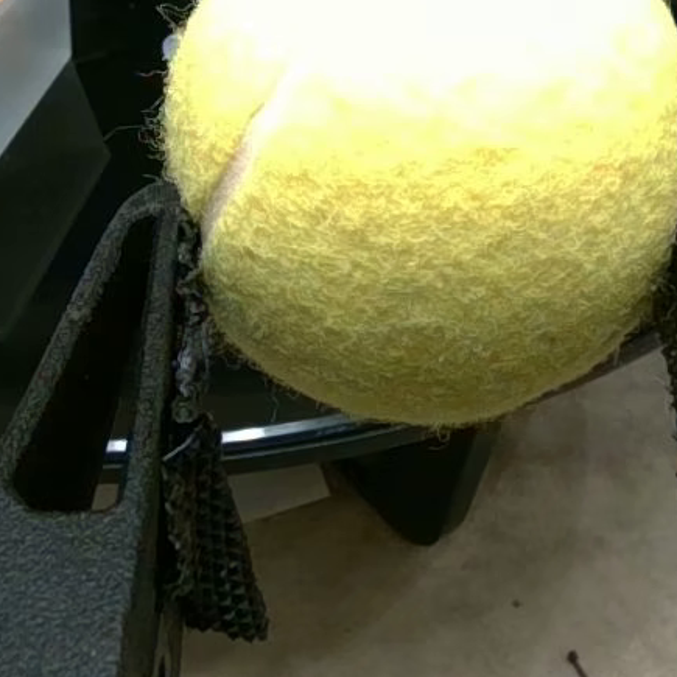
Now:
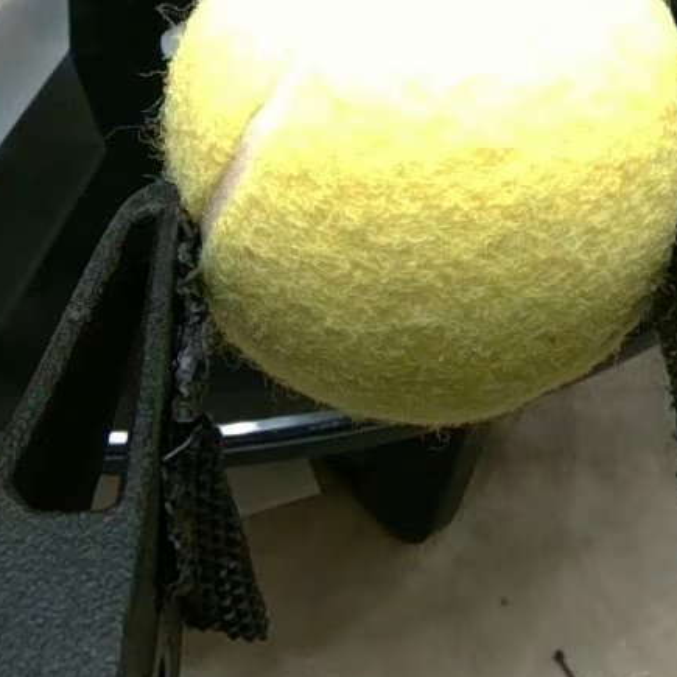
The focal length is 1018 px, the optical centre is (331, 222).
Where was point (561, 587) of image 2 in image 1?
[573, 588]
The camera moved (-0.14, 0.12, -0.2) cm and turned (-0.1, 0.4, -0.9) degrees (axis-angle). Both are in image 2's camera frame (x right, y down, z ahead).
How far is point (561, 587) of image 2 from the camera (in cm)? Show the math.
Match in image 1: (573, 588)
Lens distortion: small
Without the rotation = (573, 588) rotated by (0.1, -0.4, 0.9) degrees = (560, 589)
Parallax in y = 589 - 587 = 2 px, too small to triangulate
Depth ≈ 77.4 cm
